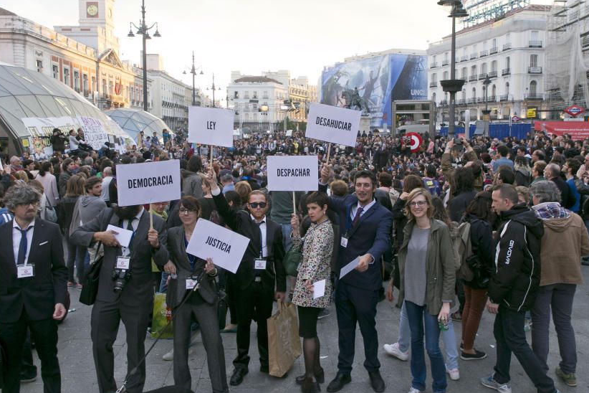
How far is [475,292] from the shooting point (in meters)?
4.78

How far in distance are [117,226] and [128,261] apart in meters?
0.31

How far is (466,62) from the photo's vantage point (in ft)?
202

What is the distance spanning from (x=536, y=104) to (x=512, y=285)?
55107 millimetres

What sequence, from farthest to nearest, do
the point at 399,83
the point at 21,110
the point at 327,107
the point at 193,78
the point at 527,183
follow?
the point at 399,83 > the point at 193,78 > the point at 21,110 > the point at 527,183 > the point at 327,107

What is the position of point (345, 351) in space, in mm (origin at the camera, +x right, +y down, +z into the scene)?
(438, 1324, 4366)

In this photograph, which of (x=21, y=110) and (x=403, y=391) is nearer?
(x=403, y=391)

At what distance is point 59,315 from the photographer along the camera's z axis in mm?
3754

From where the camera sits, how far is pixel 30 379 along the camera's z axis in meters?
4.53

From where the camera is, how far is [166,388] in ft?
11.6

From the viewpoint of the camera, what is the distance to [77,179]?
707 centimetres

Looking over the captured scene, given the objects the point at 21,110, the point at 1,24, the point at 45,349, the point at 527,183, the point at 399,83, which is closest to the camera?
the point at 45,349

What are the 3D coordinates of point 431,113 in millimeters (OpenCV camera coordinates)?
(7056, -4257, 26166)

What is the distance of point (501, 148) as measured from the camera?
9842mm

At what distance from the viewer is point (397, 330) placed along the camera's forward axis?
18.4 ft

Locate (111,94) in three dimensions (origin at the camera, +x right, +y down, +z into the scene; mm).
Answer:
(-24681, -13776, 68795)

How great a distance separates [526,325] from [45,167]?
799 cm

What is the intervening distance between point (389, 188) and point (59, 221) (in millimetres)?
5929

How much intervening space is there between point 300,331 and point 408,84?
223ft

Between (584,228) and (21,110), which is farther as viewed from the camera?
(21,110)

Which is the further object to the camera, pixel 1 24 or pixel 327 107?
pixel 1 24

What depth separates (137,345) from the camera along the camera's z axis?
4.06 m

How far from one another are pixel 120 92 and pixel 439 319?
74.0m
